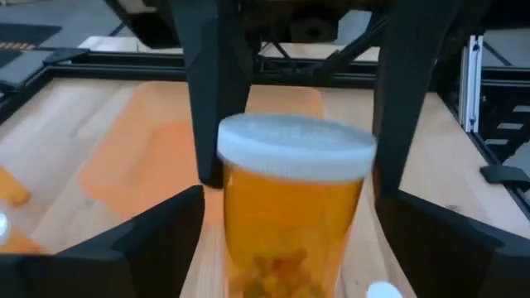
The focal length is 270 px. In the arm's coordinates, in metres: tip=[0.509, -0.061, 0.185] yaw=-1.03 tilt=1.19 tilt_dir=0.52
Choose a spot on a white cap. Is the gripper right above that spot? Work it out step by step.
White cap: at (290, 146)
Going straight down, the gripper lands at: (292, 198)
Offset right in the image ~ -0.007 m
Offset up in the image ~ -0.023 m, ignoring height (the point only appears above the landing spot because of the viewpoint)
Image right, in the arm's axes = (cos(yaw), sin(yaw)) = (cos(-1.03), sin(-1.03)) = (0.515, -0.857)
Image up, in the arm's axes = (-sin(yaw), cos(yaw)) = (0.857, 0.515)
Move = offset right * image right + offset up * image up = -0.007 * (0.515, -0.857) + (-0.023) * (0.857, 0.515) = (-0.023, -0.006) m
Goal = tip + move = (0.509, -0.061) + (-0.023, -0.006) = (0.486, -0.067) m
Length of the move = sqrt((-0.023)**2 + (-0.006)**2) = 0.024 m
Lined up (within 0.02 m)? 0.024 >= 0.02, so no
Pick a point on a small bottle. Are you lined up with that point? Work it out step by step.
Small bottle: at (17, 243)
Going straight down, the gripper lands at: (292, 198)
Offset right in the image ~ -0.227 m
Offset up in the image ~ 0.052 m, ignoring height (the point only appears below the landing spot because of the viewpoint)
Image right, in the arm's axes = (cos(yaw), sin(yaw)) = (cos(-1.03), sin(-1.03)) = (0.515, -0.857)
Image up, in the arm's axes = (-sin(yaw), cos(yaw)) = (0.857, 0.515)
Move = offset right * image right + offset up * image up = -0.227 * (0.515, -0.857) + 0.052 * (0.857, 0.515) = (-0.072, 0.221) m
Goal = tip + move = (0.509, -0.061) + (-0.072, 0.221) = (0.437, 0.160) m
Length of the move = sqrt((-0.072)**2 + 0.221**2) = 0.232 m
Lined up (within 0.02 m)? 0.232 >= 0.02, so no
